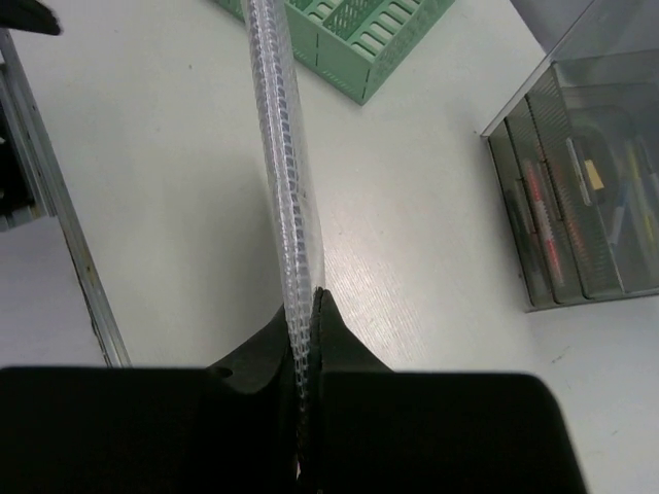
The distance from the camera to pixel x=621, y=223 comes out to 0.36 m.
By my estimate, pixel x=44, y=143 is 0.53 m from the camera.
The camera sees pixel x=487, y=170 at a depth of 0.55 m.
The distance separating pixel x=259, y=275 and pixel x=487, y=170 is roughly 0.34 m.
A string stretched from pixel x=267, y=336 to pixel x=427, y=164 would measure 0.49 m.
Straight-line distance, pixel x=621, y=223 to pixel x=597, y=383: 0.24 m.
Pixel x=427, y=164 sits 0.55 m from the camera.
From where the picture was taken, pixel x=597, y=383 is about 0.49 m away.
